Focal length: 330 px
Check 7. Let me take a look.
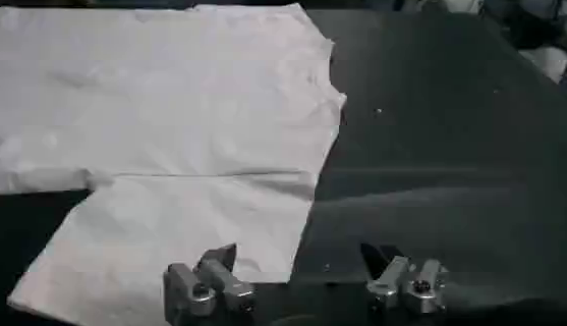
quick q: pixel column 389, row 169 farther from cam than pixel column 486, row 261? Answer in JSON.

{"result": true}

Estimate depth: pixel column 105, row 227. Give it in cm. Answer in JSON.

{"result_cm": 26.4}

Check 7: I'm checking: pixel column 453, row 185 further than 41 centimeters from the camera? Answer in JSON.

{"result": false}

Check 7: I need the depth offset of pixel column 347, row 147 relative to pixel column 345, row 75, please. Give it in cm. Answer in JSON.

{"result_cm": -11.3}

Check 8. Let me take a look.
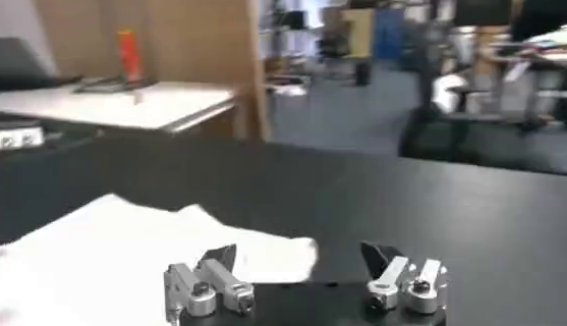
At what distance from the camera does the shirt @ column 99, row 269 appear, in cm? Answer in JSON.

{"result_cm": 35.7}

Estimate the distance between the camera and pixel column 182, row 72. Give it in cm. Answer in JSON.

{"result_cm": 159.4}

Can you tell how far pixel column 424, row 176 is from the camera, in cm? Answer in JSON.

{"result_cm": 53.8}

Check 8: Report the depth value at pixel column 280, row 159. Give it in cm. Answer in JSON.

{"result_cm": 63.3}

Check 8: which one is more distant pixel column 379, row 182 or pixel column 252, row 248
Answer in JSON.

{"result": "pixel column 379, row 182"}

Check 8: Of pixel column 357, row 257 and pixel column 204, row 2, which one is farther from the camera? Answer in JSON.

{"result": "pixel column 204, row 2"}

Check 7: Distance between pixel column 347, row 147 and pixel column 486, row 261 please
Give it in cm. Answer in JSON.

{"result_cm": 16.4}

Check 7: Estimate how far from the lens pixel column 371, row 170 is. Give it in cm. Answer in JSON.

{"result_cm": 32.9}

